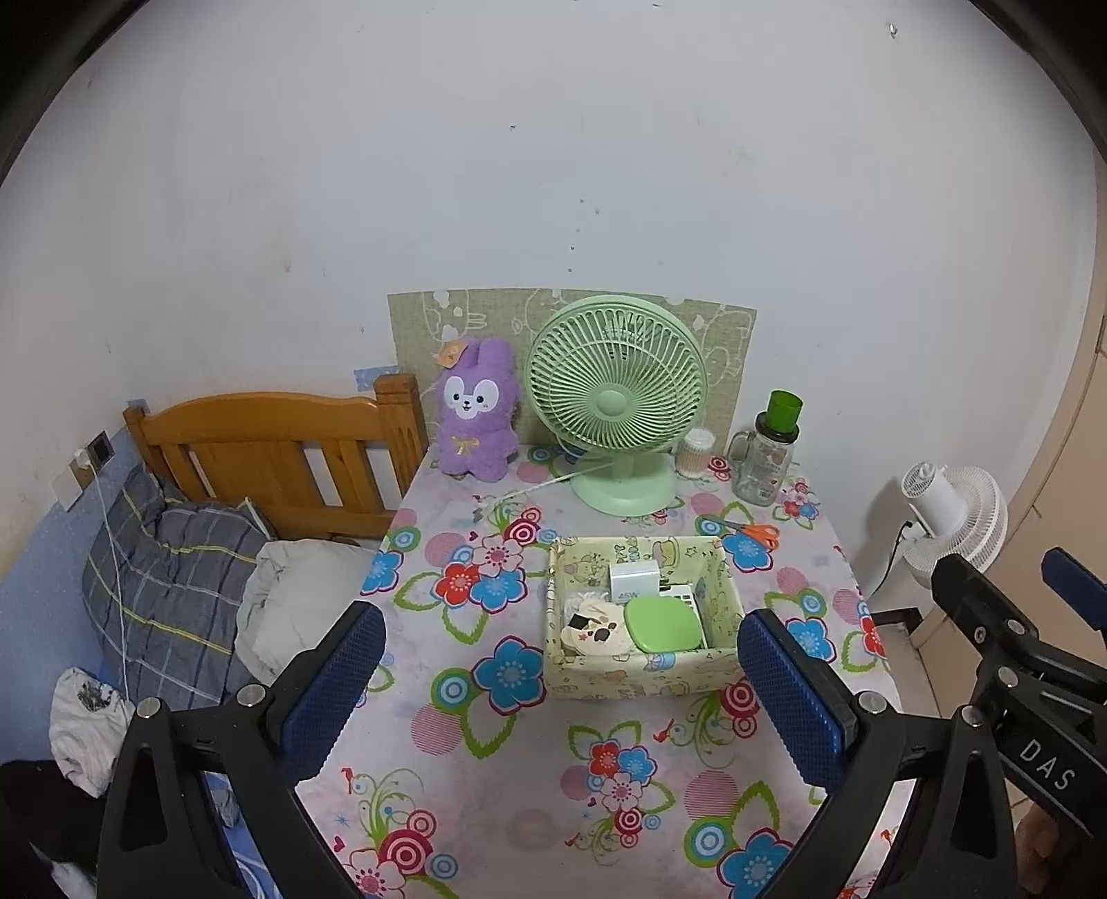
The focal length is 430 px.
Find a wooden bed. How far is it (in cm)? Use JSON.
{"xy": [276, 450], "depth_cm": 78.2}
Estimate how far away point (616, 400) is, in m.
0.469
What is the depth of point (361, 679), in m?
0.092
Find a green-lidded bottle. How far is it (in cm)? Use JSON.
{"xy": [768, 450], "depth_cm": 59.3}
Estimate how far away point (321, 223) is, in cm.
51.9
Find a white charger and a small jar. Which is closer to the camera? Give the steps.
White charger: at (634, 579), depth ≈ 46.5 cm
Small jar: at (695, 453), depth ≈ 67.9 cm
Comparison: 46.5 < 67.9
Closer to the camera: white charger
